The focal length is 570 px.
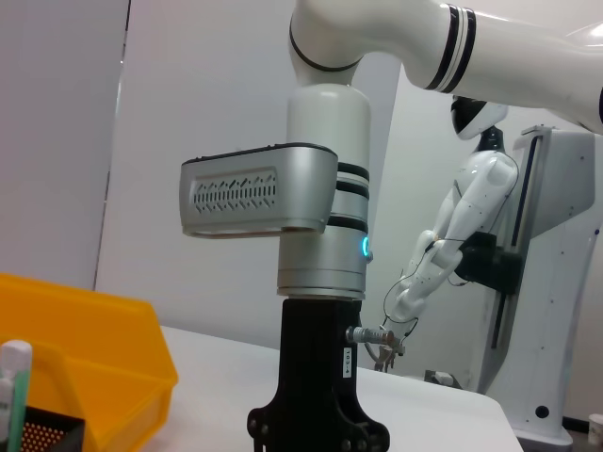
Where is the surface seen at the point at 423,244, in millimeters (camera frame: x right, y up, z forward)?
(482, -59, 2165)

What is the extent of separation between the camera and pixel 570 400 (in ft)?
9.48

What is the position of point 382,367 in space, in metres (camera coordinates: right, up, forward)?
(0.334, -0.531, 2.198)

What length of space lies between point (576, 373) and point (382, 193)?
52.54 inches

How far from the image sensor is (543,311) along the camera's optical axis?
6.351 ft

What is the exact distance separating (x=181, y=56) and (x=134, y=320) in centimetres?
47.9

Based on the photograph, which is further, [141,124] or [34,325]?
[141,124]

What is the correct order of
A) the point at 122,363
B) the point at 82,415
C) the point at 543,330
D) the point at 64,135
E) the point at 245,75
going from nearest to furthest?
the point at 82,415
the point at 122,363
the point at 64,135
the point at 245,75
the point at 543,330

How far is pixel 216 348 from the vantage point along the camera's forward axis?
2.570 feet

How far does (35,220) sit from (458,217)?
1.48 meters

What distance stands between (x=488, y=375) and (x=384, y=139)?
144.2cm

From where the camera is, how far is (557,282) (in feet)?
6.30

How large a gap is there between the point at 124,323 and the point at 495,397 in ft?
5.84

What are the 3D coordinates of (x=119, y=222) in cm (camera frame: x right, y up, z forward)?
(-26.4, 0.9, 86.5)

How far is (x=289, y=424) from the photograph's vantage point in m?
0.39

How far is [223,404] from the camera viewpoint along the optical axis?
608 mm

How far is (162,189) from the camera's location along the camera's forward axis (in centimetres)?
85.6

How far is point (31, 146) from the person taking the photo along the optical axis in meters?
0.67

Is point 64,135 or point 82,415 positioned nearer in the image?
point 82,415

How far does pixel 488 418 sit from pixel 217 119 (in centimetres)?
54.0

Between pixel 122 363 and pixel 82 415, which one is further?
pixel 122 363

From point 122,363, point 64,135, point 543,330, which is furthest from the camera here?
point 543,330

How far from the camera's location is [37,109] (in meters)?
0.67
